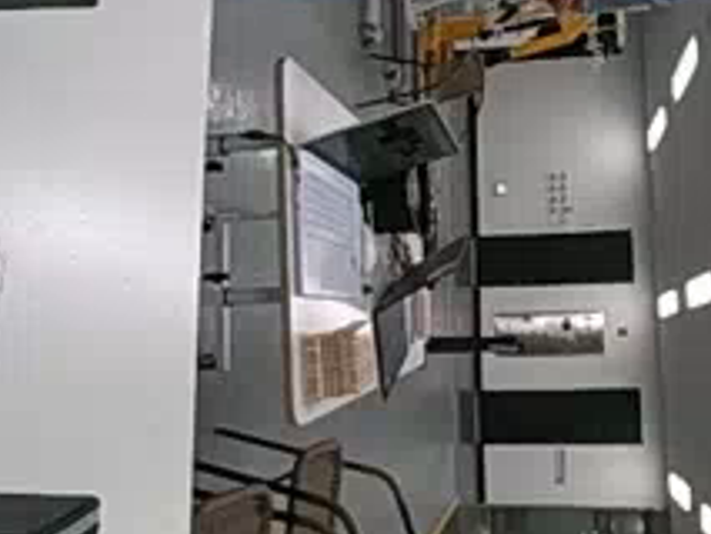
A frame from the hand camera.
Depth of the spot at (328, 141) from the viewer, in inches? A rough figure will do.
About 48 in from the camera.
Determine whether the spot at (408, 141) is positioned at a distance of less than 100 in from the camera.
yes
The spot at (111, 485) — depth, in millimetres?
Its depth is about 502 mm.
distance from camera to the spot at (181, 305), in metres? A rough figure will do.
Approximately 0.60 m.
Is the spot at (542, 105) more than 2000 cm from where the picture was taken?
no
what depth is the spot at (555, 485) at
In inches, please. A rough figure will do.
About 366 in.
